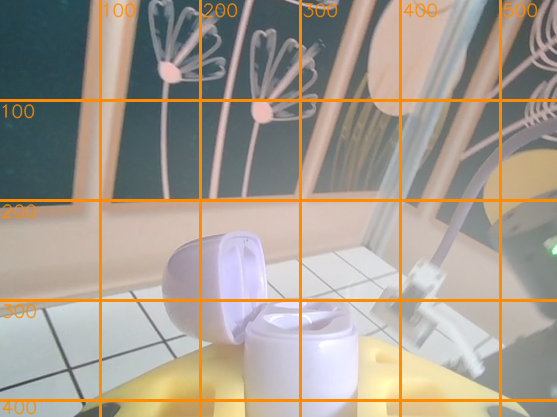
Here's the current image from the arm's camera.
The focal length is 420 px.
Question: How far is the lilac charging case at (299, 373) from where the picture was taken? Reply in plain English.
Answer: From the lens, the lilac charging case at (299, 373) is about 0.065 metres away.

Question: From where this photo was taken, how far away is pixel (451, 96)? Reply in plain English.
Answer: The scene depth at pixel (451, 96) is 0.786 metres.

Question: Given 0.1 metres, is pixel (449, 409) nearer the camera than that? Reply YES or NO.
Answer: YES

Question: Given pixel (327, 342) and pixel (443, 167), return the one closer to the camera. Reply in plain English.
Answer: In this photo, of pixel (327, 342) and pixel (443, 167), the one closer to the camera is pixel (327, 342).

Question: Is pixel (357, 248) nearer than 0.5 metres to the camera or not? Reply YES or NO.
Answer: NO

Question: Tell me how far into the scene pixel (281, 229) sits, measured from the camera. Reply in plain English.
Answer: Relative to the camera, pixel (281, 229) sits at a depth of 0.730 metres.

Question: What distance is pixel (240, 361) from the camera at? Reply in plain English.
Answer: From the viewpoint of this photo, pixel (240, 361) is 0.079 metres away.

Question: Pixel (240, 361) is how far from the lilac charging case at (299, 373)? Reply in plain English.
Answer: Straight-line distance, the lilac charging case at (299, 373) to pixel (240, 361): 0.017 metres.

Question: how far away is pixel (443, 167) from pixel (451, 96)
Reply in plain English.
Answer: The segment joining pixel (451, 96) and pixel (443, 167) has a length of 0.138 metres.

